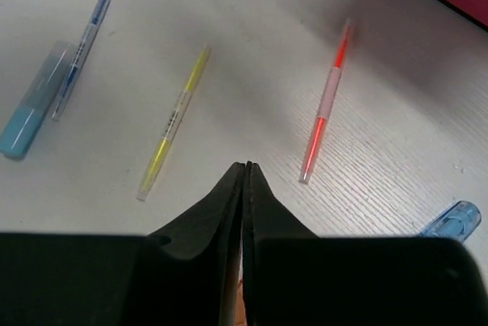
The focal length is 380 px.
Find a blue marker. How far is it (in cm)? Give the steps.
Location: (20, 131)
Endpoints: (6, 156), (67, 43)
Apparent size = sqrt((67 - 6)^2 + (156 - 43)^2) = 128 px
Real size ≈ 12.1 cm
Distance = focal length * real size / apparent size = 380 * 12.1 / 128 = 35.9 cm
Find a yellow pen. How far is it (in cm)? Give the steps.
Location: (182, 102)
Endpoints: (139, 200), (207, 47)
Apparent size = sqrt((207 - 139)^2 + (200 - 47)^2) = 167 px
Real size ≈ 14.9 cm
Distance = focal length * real size / apparent size = 380 * 14.9 / 167 = 33.9 cm
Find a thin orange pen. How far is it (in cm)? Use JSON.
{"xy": [323, 112], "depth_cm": 31.5}
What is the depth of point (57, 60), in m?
0.364
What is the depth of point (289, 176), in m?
0.306
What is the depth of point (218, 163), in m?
0.318
